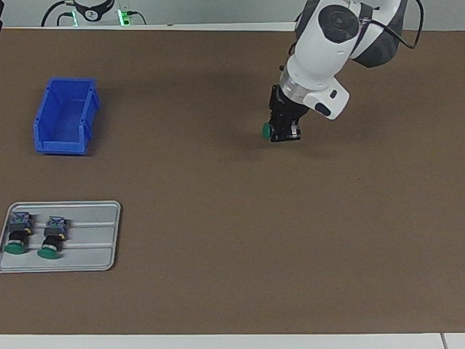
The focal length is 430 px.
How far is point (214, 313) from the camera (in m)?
0.802
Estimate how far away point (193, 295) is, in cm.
82.3
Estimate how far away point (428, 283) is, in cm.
84.1
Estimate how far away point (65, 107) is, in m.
1.071
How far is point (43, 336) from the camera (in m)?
0.776
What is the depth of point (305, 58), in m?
0.709
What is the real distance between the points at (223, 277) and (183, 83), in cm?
50.9
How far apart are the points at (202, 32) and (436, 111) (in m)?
0.666
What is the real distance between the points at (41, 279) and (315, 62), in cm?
66.6
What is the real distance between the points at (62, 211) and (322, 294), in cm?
56.3
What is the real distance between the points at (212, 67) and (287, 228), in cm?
48.3
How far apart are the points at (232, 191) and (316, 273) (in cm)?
24.2
